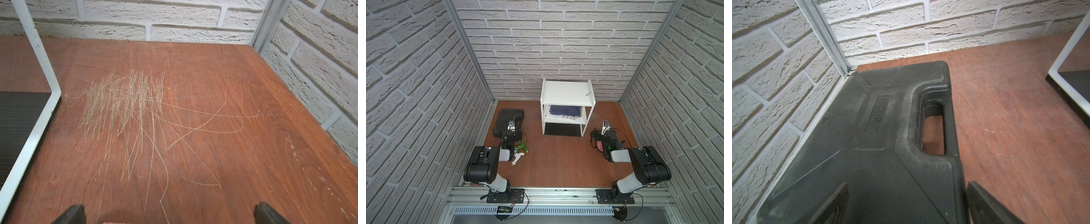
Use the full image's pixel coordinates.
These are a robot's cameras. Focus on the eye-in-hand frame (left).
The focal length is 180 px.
Q: Find the distance between point (x=180, y=163) and the camera. (in m)
A: 0.206 metres
Q: Please report the distance between the lens and point (x=263, y=38). (in m)
A: 0.452 metres
Q: how far is it point (x=2, y=109) to point (x=65, y=166)
(in m)
A: 0.122 metres
Q: How far into the scene is point (x=69, y=51), counting from the camera in m?
A: 0.337 metres
